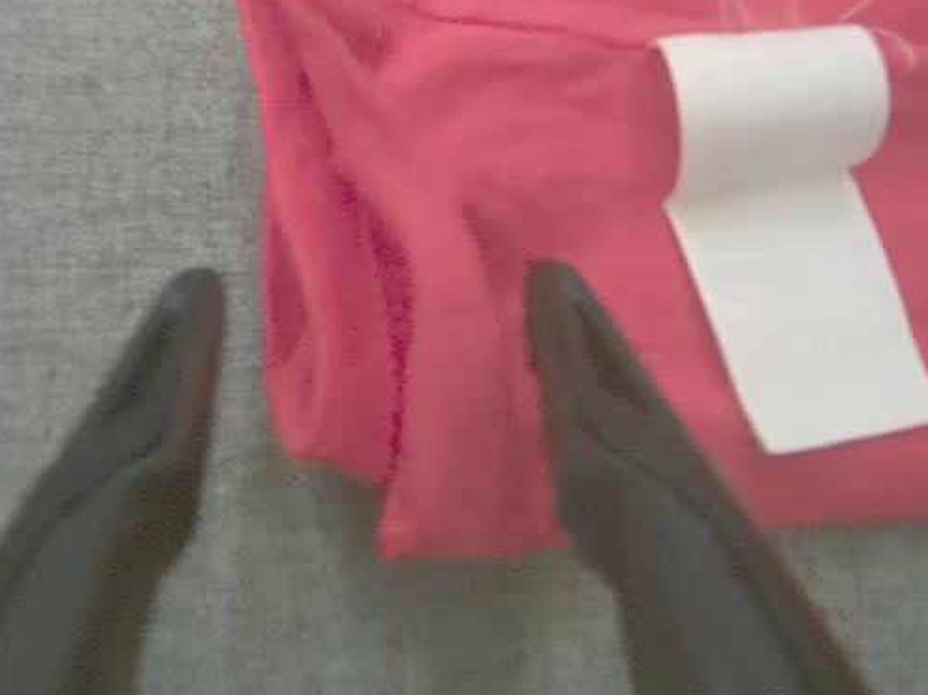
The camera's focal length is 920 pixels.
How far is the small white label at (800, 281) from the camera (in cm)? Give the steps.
Real span ≈ 5.3 cm
Edge pixels: (757, 33), (829, 444)
Apparent span = √((829 - 757)² + (444 - 33)²) = 417 px
Distance = focal length × real span / apparent span = 920 × 5.3 / 417 = 11.7 cm
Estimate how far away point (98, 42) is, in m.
0.13
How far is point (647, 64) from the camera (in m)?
0.12
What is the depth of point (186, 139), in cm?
12.5
